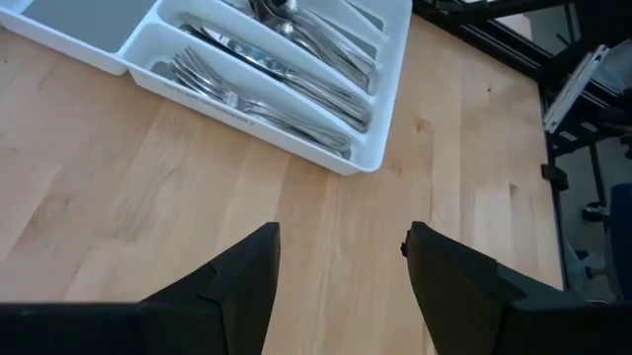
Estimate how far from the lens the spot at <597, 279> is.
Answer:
I'd say 1377 millimeters.
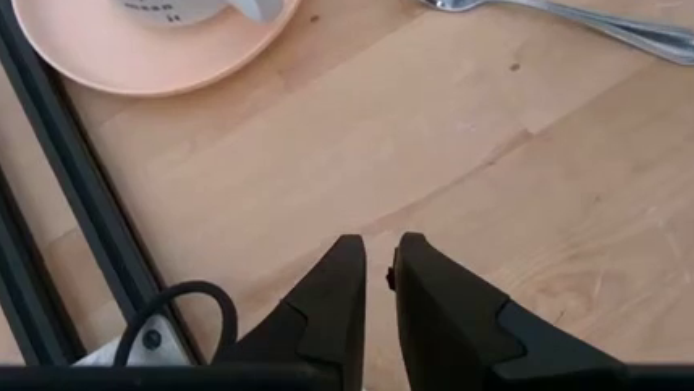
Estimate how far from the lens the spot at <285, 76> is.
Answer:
I'd say 296 millimeters.
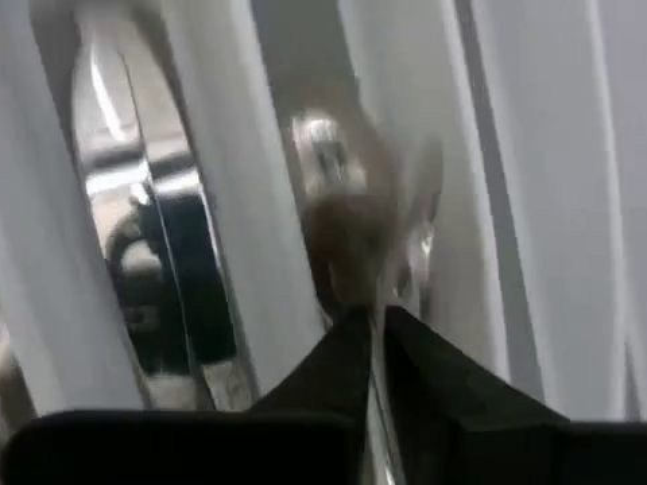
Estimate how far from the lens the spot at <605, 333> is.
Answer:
I'd say 176 millimeters.
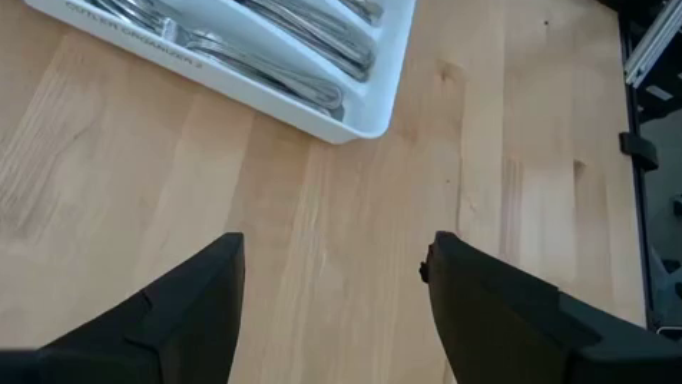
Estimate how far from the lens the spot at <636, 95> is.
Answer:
I'd say 587 millimeters.
